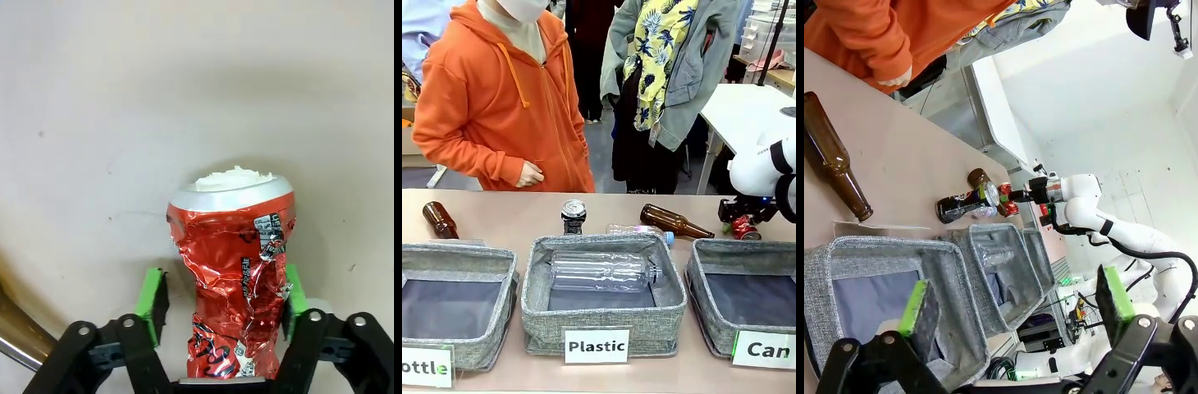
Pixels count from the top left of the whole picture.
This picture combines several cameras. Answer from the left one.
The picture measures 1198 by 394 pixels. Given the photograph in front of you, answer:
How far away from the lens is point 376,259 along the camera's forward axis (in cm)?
15.5

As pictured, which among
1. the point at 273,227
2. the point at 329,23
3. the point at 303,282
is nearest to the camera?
the point at 273,227

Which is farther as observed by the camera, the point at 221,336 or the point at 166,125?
the point at 166,125

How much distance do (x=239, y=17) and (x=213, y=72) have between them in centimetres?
3.4

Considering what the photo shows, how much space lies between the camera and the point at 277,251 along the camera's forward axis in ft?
0.362

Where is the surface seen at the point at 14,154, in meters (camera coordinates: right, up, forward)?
(-0.111, 0.026, 0.156)

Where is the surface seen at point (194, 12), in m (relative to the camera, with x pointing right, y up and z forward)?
(-0.003, 0.096, 0.135)

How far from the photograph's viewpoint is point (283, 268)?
0.113 meters

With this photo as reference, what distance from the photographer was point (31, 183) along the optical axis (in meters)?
0.159

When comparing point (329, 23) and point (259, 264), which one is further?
point (329, 23)

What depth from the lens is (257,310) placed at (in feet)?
0.379

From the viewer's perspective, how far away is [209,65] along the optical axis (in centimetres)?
14.0

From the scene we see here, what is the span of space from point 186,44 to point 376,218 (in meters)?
0.142

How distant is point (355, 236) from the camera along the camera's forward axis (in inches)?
6.02

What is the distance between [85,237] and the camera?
0.534ft

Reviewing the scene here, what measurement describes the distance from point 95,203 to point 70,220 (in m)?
0.020

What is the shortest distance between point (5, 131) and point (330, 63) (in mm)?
192
